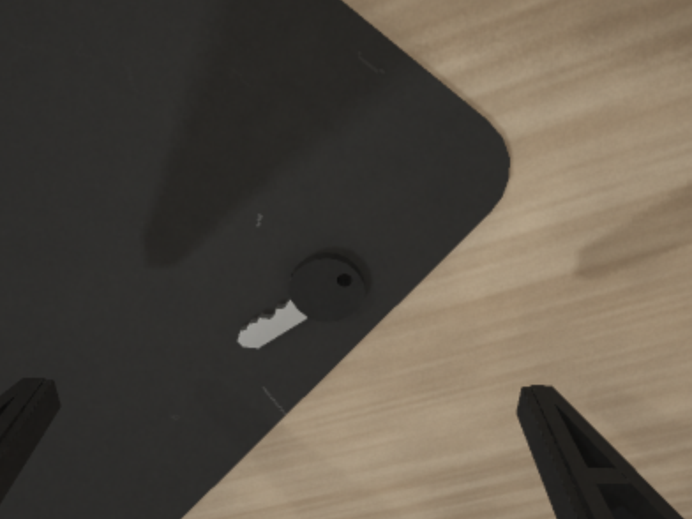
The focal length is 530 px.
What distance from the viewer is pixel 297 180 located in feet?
0.421

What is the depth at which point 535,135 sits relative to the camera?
0.123 m

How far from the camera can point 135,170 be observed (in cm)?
12.7

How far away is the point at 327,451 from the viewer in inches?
7.10

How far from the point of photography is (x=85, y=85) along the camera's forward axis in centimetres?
11.7

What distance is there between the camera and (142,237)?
137mm

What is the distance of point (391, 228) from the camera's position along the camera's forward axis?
13.5 centimetres

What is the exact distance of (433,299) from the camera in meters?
0.148

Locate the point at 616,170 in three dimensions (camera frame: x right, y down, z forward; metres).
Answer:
(0.065, -0.022, 0.127)

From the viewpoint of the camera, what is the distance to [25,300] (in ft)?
0.487
